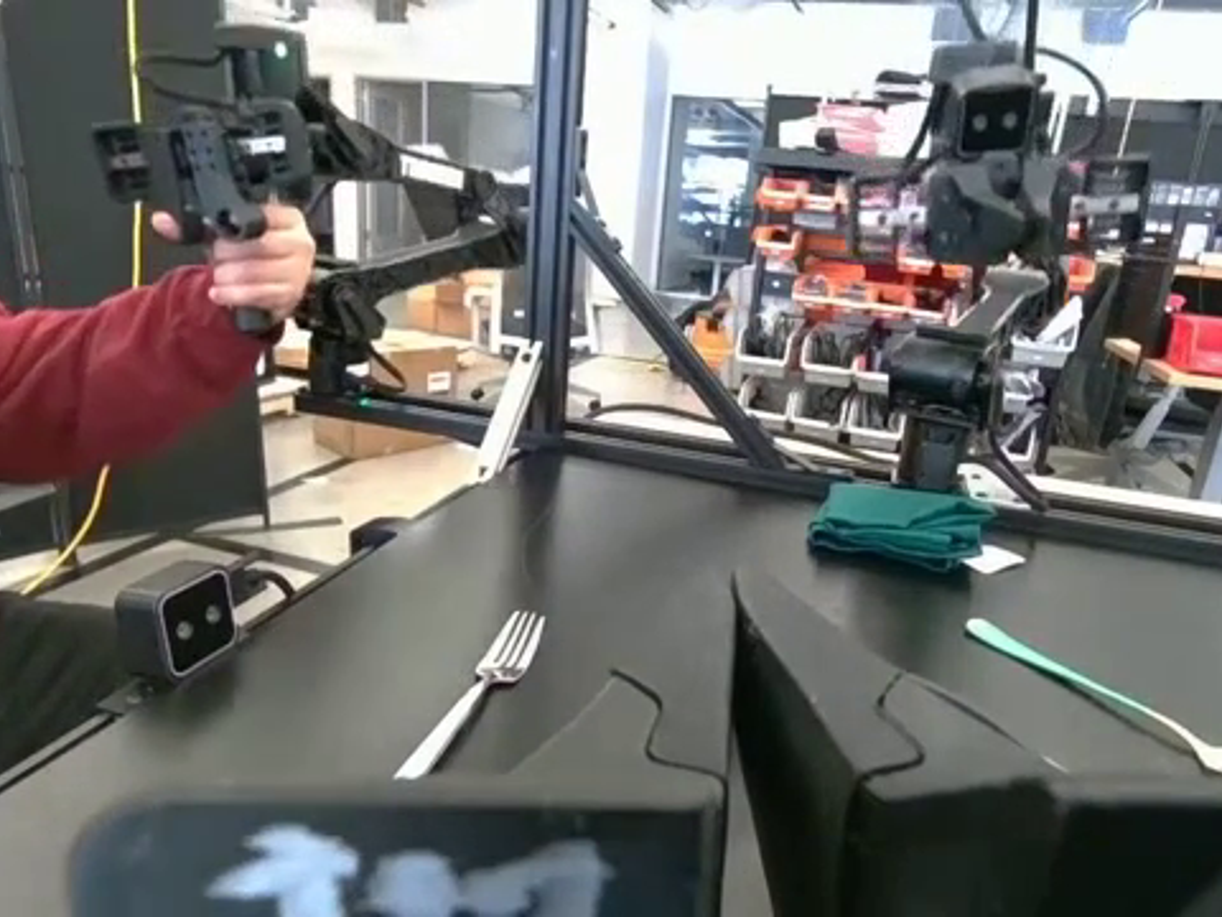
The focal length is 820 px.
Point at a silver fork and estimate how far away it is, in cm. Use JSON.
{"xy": [507, 658], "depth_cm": 44.0}
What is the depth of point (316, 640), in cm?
44.5
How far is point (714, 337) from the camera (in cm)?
360.0
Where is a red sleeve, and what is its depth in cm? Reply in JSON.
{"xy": [113, 370], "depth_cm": 59.1}
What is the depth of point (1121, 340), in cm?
230.3
